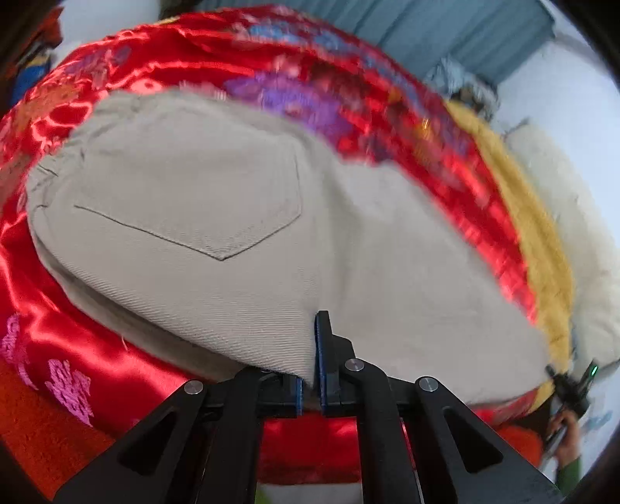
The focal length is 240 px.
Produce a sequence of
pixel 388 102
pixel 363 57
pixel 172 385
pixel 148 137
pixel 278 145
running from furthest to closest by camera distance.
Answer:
pixel 363 57, pixel 388 102, pixel 278 145, pixel 148 137, pixel 172 385

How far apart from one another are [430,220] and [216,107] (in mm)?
269

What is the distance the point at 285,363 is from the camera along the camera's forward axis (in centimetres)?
8.2

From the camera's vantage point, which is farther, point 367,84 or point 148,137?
point 367,84

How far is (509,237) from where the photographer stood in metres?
0.543

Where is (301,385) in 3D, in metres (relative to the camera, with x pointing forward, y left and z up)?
(0.078, 0.002, -0.047)

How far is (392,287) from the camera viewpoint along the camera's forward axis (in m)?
0.179

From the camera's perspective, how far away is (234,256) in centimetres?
12.0

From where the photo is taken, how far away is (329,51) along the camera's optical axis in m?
0.515

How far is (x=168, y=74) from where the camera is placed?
0.206 metres

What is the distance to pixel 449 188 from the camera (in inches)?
16.21

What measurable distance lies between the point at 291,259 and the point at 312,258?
16mm

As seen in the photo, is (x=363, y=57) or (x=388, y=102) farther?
(x=363, y=57)

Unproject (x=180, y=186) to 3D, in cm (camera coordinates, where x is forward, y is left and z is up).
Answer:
(12.9, 7.8, 4.3)

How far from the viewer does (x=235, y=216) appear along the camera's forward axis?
13.5 centimetres

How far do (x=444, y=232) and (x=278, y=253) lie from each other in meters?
0.236

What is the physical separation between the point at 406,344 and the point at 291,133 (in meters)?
0.216
